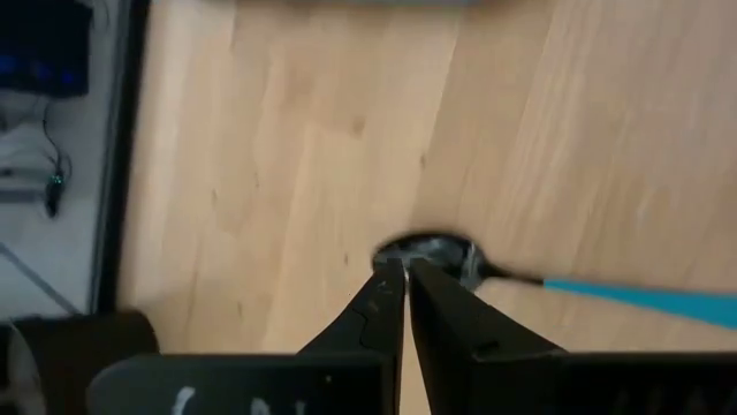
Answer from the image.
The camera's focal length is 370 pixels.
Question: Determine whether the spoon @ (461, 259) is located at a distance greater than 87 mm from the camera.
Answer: yes

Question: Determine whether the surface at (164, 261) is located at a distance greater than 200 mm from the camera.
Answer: yes

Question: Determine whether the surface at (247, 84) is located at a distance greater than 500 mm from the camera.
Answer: no

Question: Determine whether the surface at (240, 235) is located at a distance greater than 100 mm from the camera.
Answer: yes

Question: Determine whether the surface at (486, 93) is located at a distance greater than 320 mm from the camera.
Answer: no

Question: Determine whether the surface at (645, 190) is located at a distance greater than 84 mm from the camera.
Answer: yes

